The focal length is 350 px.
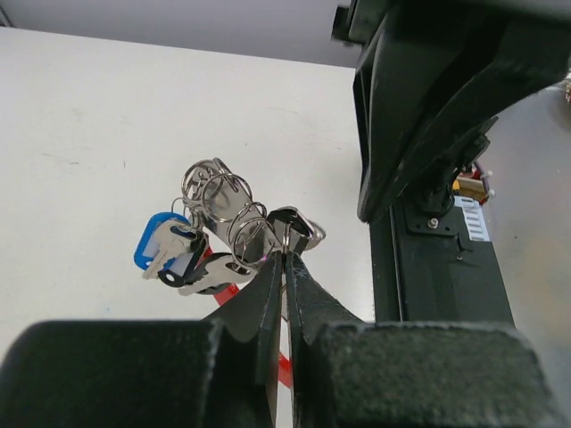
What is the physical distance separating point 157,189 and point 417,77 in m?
0.42

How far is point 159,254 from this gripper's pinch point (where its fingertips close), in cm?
8.6

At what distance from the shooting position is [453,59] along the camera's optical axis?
0.357 ft

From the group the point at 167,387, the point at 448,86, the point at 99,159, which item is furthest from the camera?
the point at 99,159

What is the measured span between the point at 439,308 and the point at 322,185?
0.725ft

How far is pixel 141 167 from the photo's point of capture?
0.49 meters

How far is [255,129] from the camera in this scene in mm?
548

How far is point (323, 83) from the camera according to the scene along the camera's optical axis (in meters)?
0.62

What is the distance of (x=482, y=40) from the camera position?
102mm

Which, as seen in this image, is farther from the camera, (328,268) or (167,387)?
(328,268)

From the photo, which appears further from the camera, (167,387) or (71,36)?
(71,36)

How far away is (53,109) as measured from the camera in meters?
0.54

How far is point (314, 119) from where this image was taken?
571mm

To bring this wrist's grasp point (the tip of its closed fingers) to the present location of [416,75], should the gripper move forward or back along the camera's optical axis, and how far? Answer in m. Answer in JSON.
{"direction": "back", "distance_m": 0.031}

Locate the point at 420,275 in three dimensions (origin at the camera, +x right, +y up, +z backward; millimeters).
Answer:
(165, -69, -433)

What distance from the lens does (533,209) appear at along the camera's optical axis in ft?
1.67

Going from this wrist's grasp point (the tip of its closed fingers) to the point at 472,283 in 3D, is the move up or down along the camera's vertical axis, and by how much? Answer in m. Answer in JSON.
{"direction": "down", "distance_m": 0.063}

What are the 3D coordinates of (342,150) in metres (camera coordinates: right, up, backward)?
(0.084, 0.107, -0.541)

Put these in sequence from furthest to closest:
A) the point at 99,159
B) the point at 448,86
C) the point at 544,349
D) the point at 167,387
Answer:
the point at 99,159, the point at 544,349, the point at 448,86, the point at 167,387

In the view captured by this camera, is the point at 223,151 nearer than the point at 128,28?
Yes

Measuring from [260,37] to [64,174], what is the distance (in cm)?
43.5

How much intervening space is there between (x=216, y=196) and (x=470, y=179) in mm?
473

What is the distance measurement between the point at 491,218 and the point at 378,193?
1.293ft

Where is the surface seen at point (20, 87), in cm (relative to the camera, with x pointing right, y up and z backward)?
(-43.0, 21.2, -55.8)

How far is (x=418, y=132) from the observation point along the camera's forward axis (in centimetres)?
14.5

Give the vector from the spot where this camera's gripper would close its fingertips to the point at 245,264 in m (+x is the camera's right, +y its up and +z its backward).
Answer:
(-0.019, -0.004, -0.019)

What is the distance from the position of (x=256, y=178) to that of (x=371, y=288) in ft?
0.71
